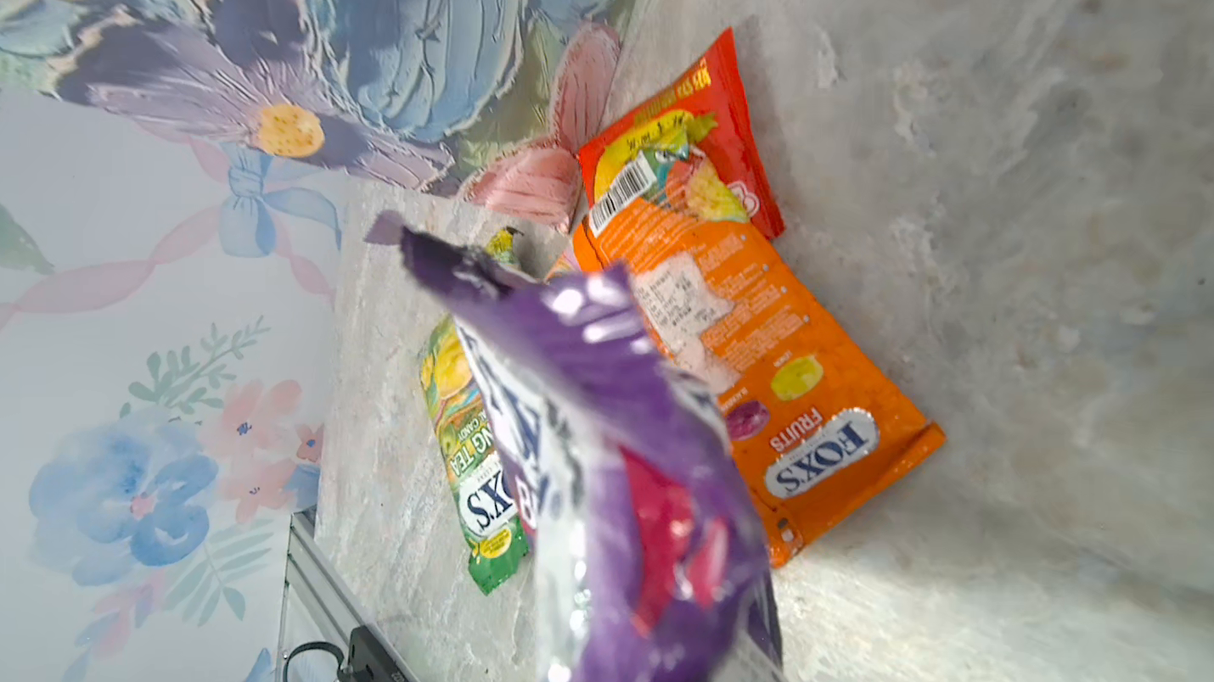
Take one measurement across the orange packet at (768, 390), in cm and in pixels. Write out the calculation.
True size: about 14.8 cm
Opposite edges: (603, 193), (862, 503)
Size in the image = sqrt((862 - 603)^2 + (503 - 193)^2) = 404 px
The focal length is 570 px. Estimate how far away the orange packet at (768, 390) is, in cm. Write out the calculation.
Depth = focal length * true size / size in the image = 570 * 14.8 / 404 = 20.9 cm
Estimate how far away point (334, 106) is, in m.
0.21
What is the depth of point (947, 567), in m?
0.18
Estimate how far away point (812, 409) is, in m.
0.19
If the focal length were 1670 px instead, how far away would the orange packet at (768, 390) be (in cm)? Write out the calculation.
Depth = focal length * true size / size in the image = 1670 * 14.8 / 404 = 61.2 cm
